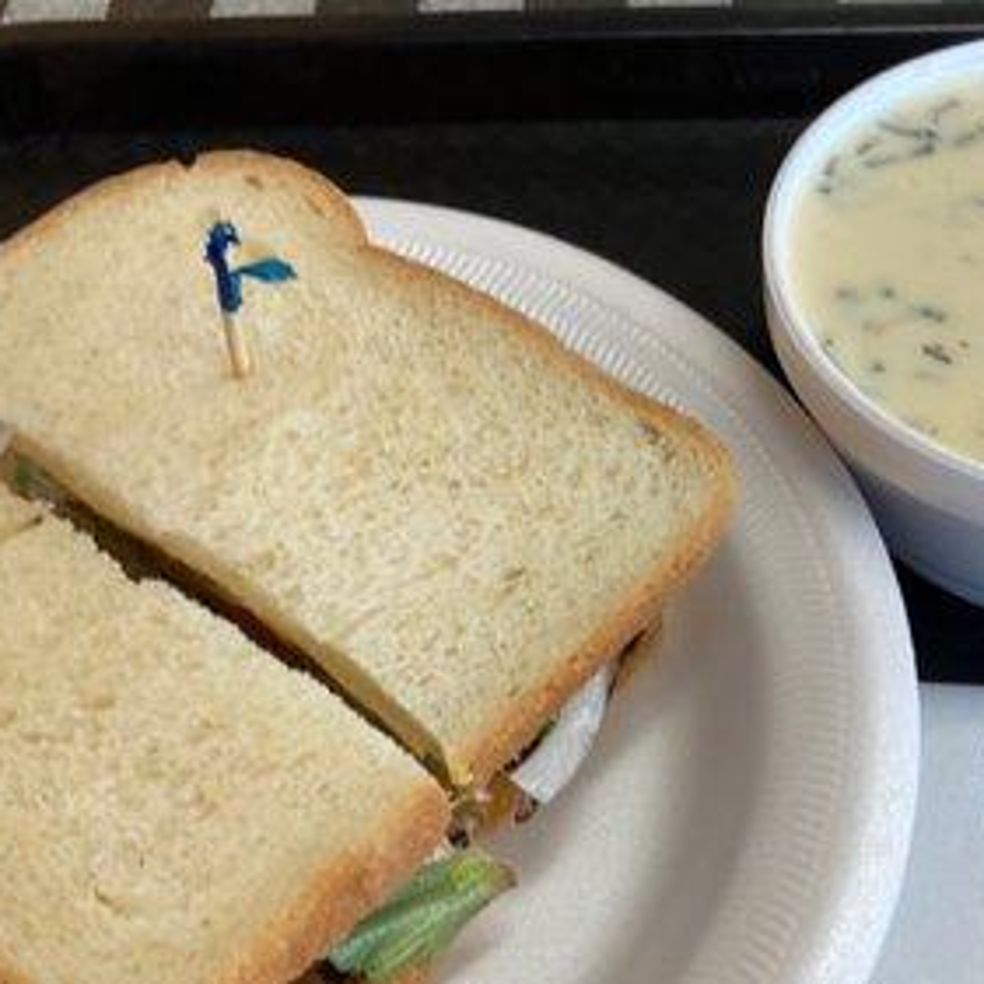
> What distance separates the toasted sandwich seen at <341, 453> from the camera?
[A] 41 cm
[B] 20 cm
A
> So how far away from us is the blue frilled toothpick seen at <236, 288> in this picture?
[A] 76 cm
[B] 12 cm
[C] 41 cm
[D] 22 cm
C
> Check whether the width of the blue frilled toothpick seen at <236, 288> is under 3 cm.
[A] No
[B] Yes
B
